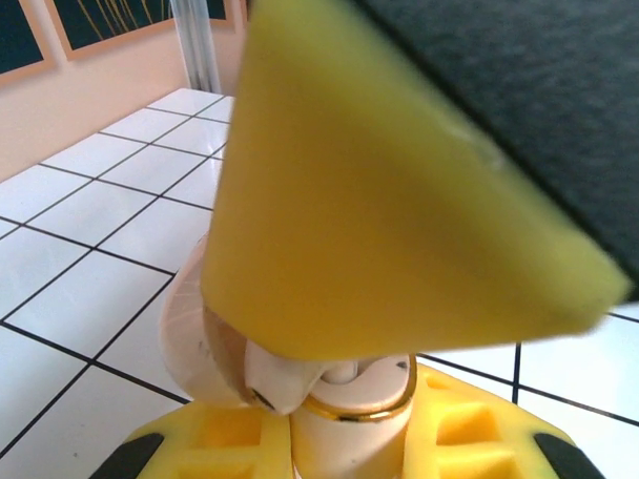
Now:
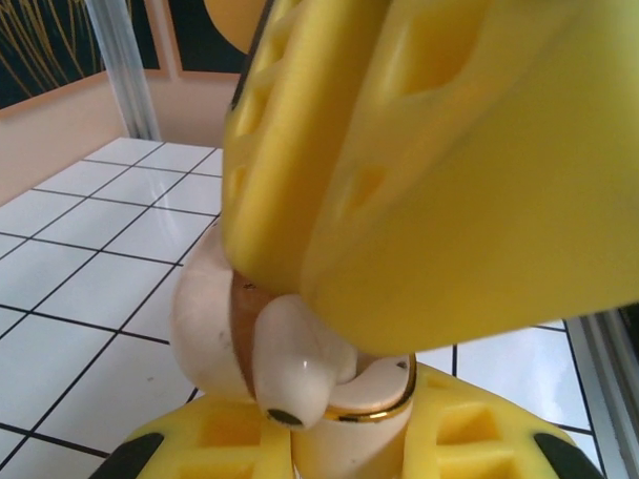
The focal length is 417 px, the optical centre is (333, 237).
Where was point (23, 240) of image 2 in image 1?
[89, 179]
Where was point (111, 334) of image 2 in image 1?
[169, 277]
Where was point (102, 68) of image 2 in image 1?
[170, 15]
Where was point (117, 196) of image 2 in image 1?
[177, 145]
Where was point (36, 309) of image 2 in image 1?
[100, 245]
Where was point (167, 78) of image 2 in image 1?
[232, 29]
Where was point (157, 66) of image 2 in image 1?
[223, 16]
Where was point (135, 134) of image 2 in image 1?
[196, 86]
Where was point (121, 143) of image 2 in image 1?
[183, 93]
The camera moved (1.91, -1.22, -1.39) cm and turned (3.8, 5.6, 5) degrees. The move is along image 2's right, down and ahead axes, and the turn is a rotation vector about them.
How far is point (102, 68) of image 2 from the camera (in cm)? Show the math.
Match in image 1: (170, 15)
Lens distortion: small
With the camera's turn undone = (170, 15) rotated by (-3.8, -5.6, -5) degrees = (109, 57)
Shift in y = 57 - 68 = -11 px
Pixels from centre = 57 - 237 = -180 px
Depth = (focal length · move down - pixels from centre · move ahead) / shift = (417 · (-1.22) - (-180) · (-1.39)) / (-11) = (-508.74 - 250.2) / (-11) = -758.94 / (-11) = 69.0 cm
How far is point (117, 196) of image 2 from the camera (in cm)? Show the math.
Match in image 1: (177, 145)
Lens distortion: small
With the camera's turn undone = (177, 145) rotated by (-3.8, -5.6, -5) degrees = (124, 186)
Shift in y = 186 - 196 = -10 px
Pixels from centre = 186 - 237 = -51 px
Depth = (focal length · move down - pixels from centre · move ahead) / shift = (417 · (-1.22) - (-51) · (-1.39)) / (-10) = (-508.74 - 70.89) / (-10) = -579.63 / (-10) = 58.0 cm
